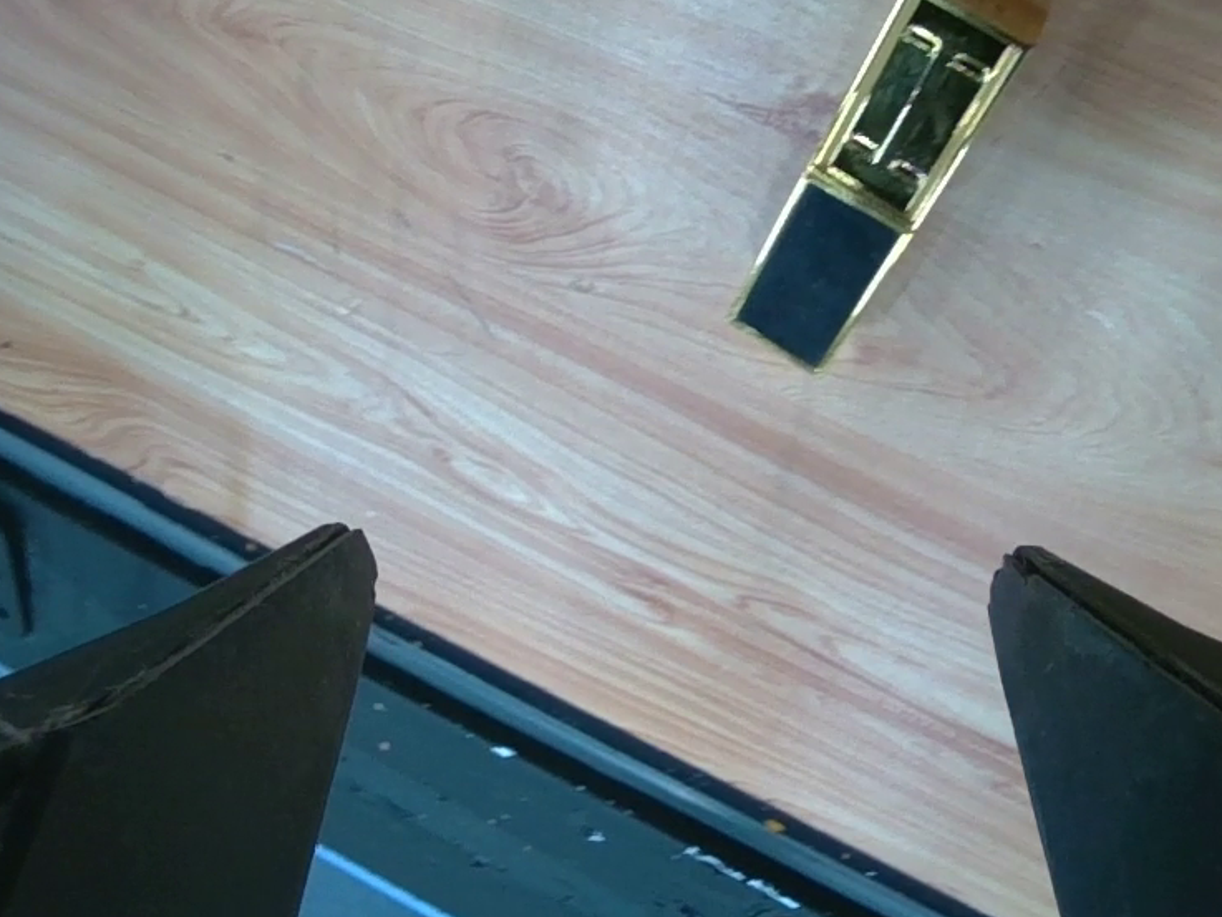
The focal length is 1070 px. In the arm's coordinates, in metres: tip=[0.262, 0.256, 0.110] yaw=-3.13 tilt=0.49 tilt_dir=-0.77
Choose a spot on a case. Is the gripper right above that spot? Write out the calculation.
Case: pixel (892, 164)
Spot straight below the gripper: (812, 339)
Error right in the image ≈ 0.012 m
Error up in the image ≈ 0.036 m
Image right, in the arm's axes = (cos(yaw), sin(yaw)) = (cos(-3.13), sin(-3.13)) = (-1.000, -0.012)
Image up, in the arm's axes = (-sin(yaw), cos(yaw)) = (0.012, -1.000)
Move = error right × image right + error up × image up = 0.012 × (-1.000, -0.012) + 0.036 × (0.012, -1.000) = (-0.012, -0.036) m
New position = tip + move = (0.262, 0.256) + (-0.012, -0.036) = (0.250, 0.220) m
Length of the move = √((-0.012)² + (-0.036)²) = 0.038 m
Lined up (within 0.02 m)? 0.038 ≥ 0.02, so no
